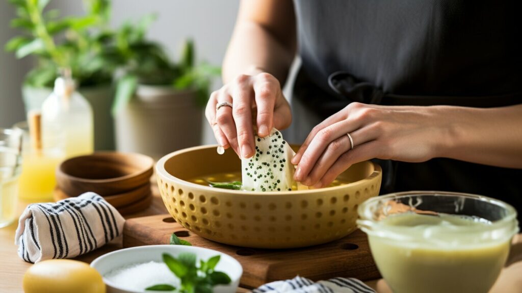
Which is at a greater distance from the camera, the glass bottle located at 67,119 or point 304,246? Answer in a sentence.
Answer: From the camera's viewpoint, the farther of the glass bottle located at 67,119 and point 304,246 is the glass bottle located at 67,119.
Which is at a greater distance from the camera, the lemon located at 62,277 or point 483,77? Answer in a sentence.
Answer: From the camera's viewpoint, the farther of the lemon located at 62,277 and point 483,77 is point 483,77.
Which is at a greater distance from the camera, the stacked wooden bowl located at 108,179 or the striped dish towel located at 314,286? Answer in a sentence.
Answer: From the camera's viewpoint, the farther of the stacked wooden bowl located at 108,179 and the striped dish towel located at 314,286 is the stacked wooden bowl.
Which is at a greater distance from the camera, the yellow ceramic bowl located at 259,206 or point 100,100? Answer in a sentence.
Answer: From the camera's viewpoint, the farther of the yellow ceramic bowl located at 259,206 and point 100,100 is point 100,100.
how far the striped dish towel located at 314,286 from the lemon located at 62,277
Answer in a sentence.
Answer: The Euclidean distance from the striped dish towel located at 314,286 to the lemon located at 62,277 measures 25.3 cm.
Depth of point 254,160 from the viewer? Tell me briefly.
Answer: Looking through the camera, point 254,160 is about 118.5 cm away.
Say how far the yellow ceramic bowl located at 259,206 is from the glass bottle located at 67,119. Answer in a sentence.
Answer: Going straight from the yellow ceramic bowl located at 259,206 to the glass bottle located at 67,119 covers 66.7 cm.
So how far is the stacked wooden bowl located at 108,179 from point 254,160? Answer in a sentence.
Answer: The Euclidean distance from the stacked wooden bowl located at 108,179 to point 254,160 measures 28.6 cm.
